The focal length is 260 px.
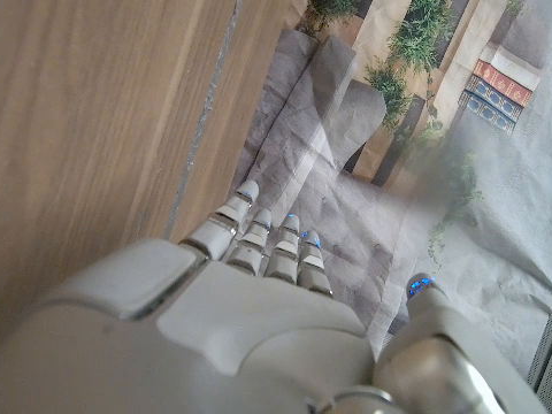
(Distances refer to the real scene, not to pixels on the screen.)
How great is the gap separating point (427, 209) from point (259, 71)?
0.453 meters

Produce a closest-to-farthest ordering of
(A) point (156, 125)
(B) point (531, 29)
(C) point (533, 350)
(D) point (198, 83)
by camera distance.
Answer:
1. (A) point (156, 125)
2. (D) point (198, 83)
3. (B) point (531, 29)
4. (C) point (533, 350)

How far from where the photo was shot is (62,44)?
0.422 ft

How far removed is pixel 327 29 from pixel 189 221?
449 mm

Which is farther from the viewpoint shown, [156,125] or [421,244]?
[421,244]

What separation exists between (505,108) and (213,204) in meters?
0.644

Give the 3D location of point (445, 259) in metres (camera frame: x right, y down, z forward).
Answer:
(0.405, 0.115, 0.570)

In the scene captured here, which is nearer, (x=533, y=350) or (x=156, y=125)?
(x=156, y=125)

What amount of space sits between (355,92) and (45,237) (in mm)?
534

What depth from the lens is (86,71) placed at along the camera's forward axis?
145 millimetres

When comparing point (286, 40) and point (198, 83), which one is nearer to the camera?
point (198, 83)

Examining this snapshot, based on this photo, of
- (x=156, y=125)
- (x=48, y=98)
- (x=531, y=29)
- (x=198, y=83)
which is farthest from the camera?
(x=531, y=29)

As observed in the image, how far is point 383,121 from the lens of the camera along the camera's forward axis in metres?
0.532

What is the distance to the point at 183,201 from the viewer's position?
13.09 inches

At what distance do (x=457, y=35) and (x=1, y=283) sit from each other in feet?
2.443

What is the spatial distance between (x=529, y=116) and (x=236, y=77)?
0.633 meters

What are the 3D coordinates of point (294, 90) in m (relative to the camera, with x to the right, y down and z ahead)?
(0.044, -0.232, 0.562)

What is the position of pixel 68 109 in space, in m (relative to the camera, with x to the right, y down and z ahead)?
(-0.102, -0.044, 0.142)

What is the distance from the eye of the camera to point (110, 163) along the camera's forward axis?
0.185m

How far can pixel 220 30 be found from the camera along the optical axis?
0.275 m

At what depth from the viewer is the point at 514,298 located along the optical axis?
55.8 cm

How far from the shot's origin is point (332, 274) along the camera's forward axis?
1.827 feet

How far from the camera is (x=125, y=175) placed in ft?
0.673
